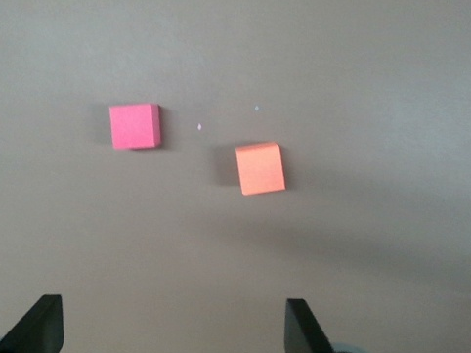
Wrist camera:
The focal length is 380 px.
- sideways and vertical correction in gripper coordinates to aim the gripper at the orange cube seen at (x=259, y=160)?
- 0.094 metres to the right / 0.049 metres up
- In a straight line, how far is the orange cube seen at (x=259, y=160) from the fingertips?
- 0.381 metres
